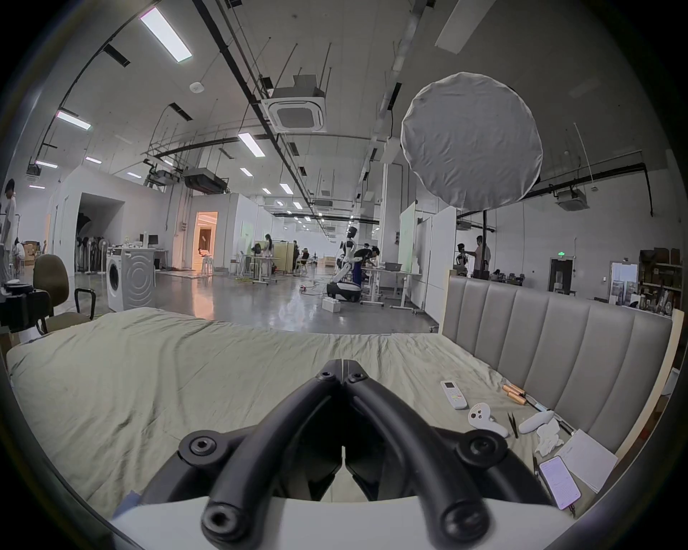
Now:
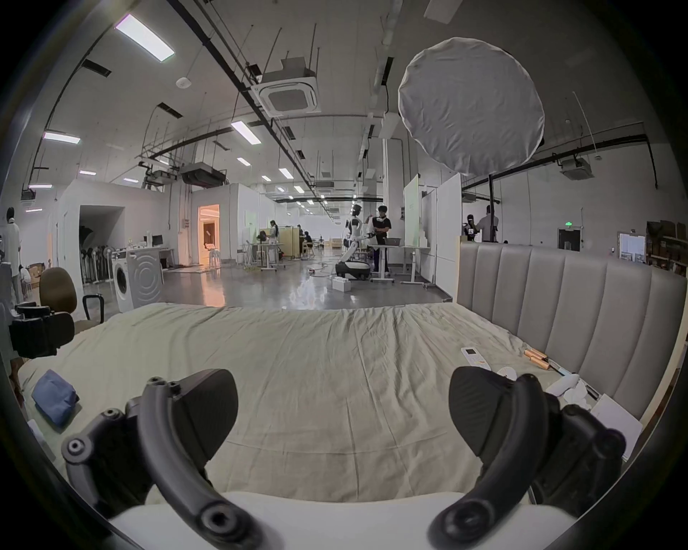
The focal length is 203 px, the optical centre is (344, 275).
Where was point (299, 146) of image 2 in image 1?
[302, 162]
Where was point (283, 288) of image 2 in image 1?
[273, 303]
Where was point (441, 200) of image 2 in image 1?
[435, 228]
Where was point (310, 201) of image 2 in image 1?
[307, 218]
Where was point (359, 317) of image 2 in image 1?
[345, 344]
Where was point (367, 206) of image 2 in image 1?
[363, 228]
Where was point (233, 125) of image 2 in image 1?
[240, 135]
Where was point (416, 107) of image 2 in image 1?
[418, 140]
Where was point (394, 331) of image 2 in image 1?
[377, 360]
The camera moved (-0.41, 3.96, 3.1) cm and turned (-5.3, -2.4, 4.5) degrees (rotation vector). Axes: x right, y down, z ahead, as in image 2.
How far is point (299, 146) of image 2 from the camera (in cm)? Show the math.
Same point in image 1: (302, 162)
Lens distortion: too large to triangulate
Estimated depth ~ 647.5 cm
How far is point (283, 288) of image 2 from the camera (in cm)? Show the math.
Same point in image 1: (273, 303)
Lens distortion: small
With the camera's turn undone = (273, 303) rotated by (5.3, 2.4, -4.5) degrees = (285, 289)
Parallax in x = 285 - 283 = 2 px, too small to triangulate
Estimated depth ~ 355.9 cm
